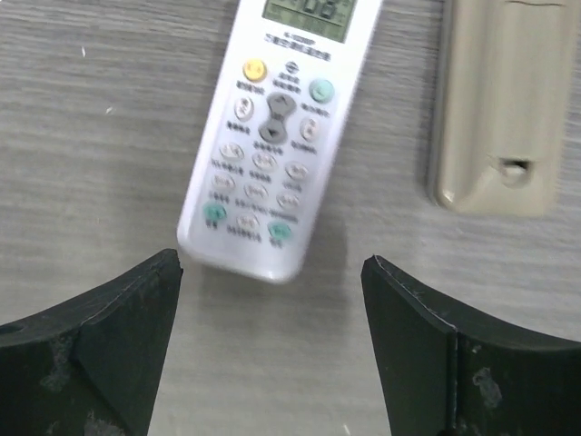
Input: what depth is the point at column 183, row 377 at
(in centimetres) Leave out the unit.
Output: 17.4
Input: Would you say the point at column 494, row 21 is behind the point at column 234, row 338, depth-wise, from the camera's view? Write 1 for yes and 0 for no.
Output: 0
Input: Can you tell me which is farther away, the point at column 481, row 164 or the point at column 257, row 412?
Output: point at column 257, row 412
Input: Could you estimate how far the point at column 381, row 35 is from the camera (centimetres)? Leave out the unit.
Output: 16.4
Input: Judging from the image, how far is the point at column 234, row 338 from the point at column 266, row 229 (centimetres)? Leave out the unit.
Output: 5.8
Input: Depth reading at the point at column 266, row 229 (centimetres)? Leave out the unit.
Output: 14.7
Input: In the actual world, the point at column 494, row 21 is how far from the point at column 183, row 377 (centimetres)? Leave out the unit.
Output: 19.1
